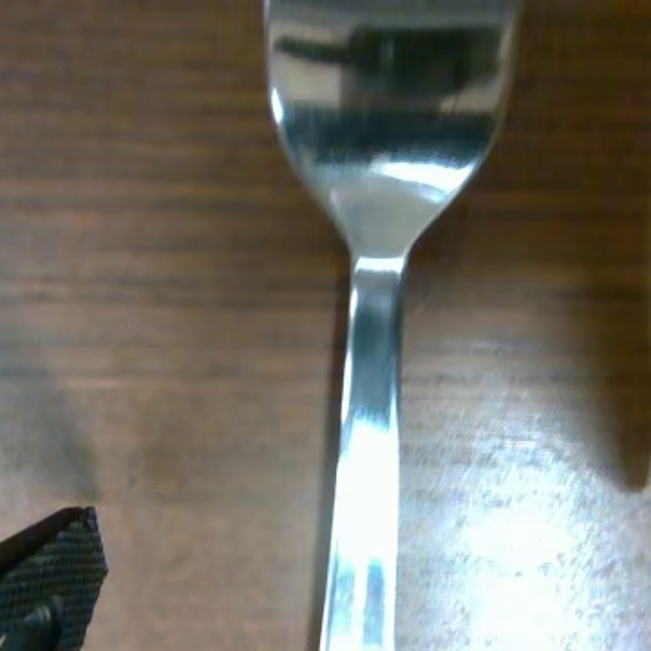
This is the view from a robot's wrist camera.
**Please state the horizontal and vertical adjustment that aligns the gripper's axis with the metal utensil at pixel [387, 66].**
right 0.001 m and up 0.070 m

